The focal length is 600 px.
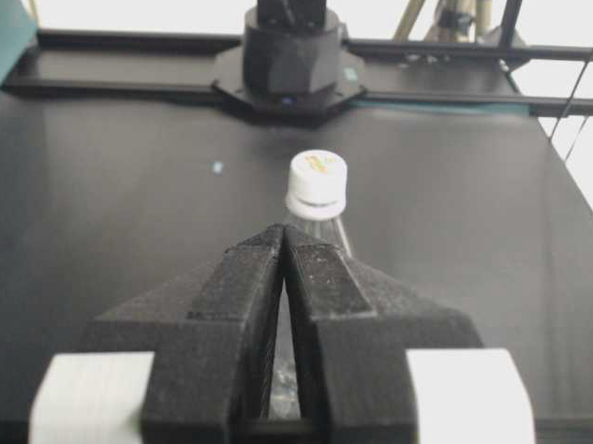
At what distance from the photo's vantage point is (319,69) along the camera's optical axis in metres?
0.738

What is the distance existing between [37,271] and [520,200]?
18.74 inches

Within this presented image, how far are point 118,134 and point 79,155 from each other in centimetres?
6.2

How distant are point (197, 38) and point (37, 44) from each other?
24.1 cm

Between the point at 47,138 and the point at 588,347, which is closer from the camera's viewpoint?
the point at 588,347

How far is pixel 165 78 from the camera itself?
80.1 cm

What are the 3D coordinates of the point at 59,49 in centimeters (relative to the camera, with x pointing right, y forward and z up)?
(-35.5, 88.3, 25.9)

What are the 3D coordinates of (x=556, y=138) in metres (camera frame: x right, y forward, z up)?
(0.325, 0.746, 0.105)

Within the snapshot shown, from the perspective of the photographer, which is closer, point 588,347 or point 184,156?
point 588,347

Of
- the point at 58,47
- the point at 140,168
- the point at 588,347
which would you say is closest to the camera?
the point at 588,347

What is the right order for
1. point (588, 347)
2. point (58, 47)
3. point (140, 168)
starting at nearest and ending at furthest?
point (588, 347) < point (140, 168) < point (58, 47)

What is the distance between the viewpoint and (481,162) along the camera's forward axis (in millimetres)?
688

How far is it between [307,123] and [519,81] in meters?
0.334

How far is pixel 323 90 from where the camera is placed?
76.3cm

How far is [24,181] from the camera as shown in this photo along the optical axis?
0.616 meters

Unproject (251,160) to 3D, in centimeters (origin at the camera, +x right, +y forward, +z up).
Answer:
(-5.0, 66.7, 6.9)

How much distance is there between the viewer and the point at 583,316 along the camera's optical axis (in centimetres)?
49.0

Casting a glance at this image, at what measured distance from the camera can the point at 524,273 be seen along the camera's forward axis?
53.1 cm

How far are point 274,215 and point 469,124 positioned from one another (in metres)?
0.326

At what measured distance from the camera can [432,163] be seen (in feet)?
2.236

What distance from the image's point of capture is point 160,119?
2.422ft

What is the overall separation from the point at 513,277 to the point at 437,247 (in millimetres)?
72

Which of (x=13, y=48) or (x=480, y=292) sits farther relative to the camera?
(x=13, y=48)
